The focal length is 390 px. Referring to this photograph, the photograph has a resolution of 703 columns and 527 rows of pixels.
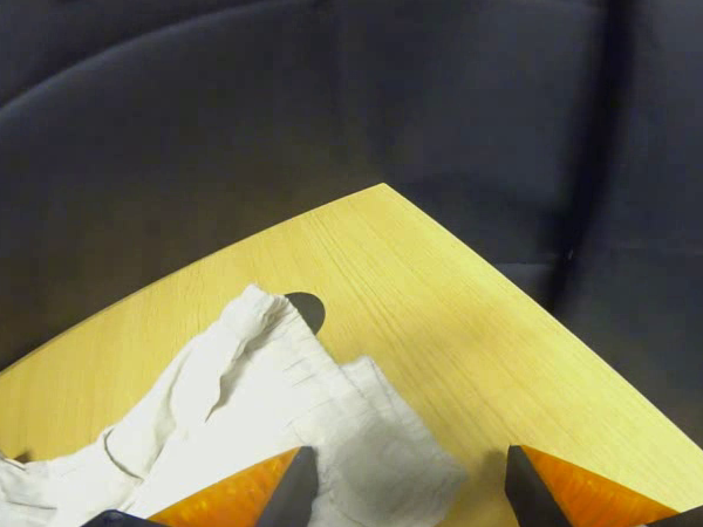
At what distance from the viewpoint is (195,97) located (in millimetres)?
220

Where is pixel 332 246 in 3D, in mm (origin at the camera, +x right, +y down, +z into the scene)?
(-15, -15, 284)

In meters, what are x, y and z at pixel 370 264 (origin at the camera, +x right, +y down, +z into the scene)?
(0.013, 0.000, 0.258)

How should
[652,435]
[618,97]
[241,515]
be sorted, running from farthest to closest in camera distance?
[618,97]
[652,435]
[241,515]

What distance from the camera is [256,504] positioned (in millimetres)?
90

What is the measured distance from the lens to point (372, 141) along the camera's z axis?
11.71 inches

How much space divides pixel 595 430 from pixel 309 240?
0.803 feet

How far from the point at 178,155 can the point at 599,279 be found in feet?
1.281

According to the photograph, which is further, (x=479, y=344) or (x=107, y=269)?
(x=107, y=269)

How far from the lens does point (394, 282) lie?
0.779 feet

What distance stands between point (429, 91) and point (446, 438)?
27.1 centimetres

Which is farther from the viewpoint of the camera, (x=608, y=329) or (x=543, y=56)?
(x=608, y=329)

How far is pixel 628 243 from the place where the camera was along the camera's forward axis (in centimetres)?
27.0

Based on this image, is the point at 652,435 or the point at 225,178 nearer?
the point at 652,435

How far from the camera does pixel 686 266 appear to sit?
23.5 cm

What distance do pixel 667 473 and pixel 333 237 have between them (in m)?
0.278

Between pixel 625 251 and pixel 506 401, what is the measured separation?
235 mm

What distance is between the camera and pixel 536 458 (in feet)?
0.347

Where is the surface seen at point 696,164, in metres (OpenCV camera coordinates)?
(0.258, -0.098, 0.187)

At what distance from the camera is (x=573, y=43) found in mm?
197

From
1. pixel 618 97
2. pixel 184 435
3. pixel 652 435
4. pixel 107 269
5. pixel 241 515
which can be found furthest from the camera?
pixel 107 269

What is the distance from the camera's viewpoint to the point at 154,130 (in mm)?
222

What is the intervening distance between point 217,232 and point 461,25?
0.883ft
